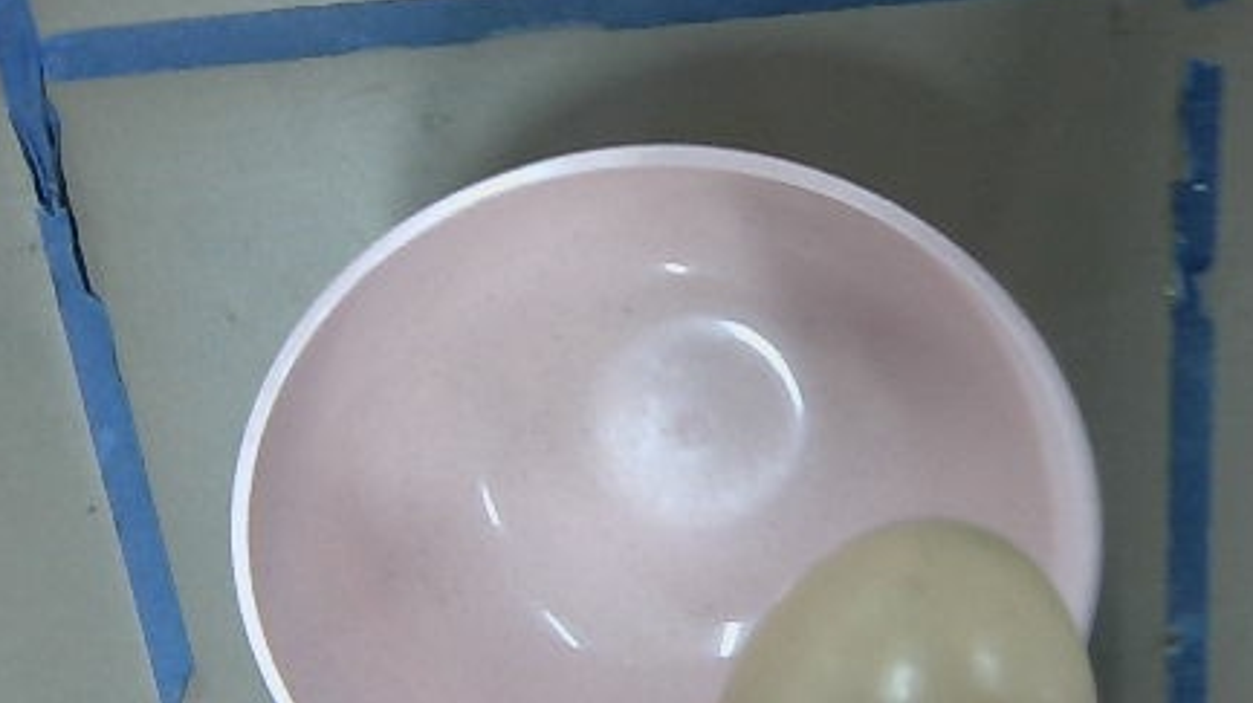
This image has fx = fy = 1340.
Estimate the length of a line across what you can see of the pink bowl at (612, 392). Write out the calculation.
True size ≈ 14.5 cm
Opposite edges: (263, 671), (1003, 292)
Size in pixels = √((1003 - 263)² + (671 - 292)²) = 831 px
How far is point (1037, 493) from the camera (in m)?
0.247
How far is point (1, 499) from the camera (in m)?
0.301
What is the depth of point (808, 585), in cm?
15.5
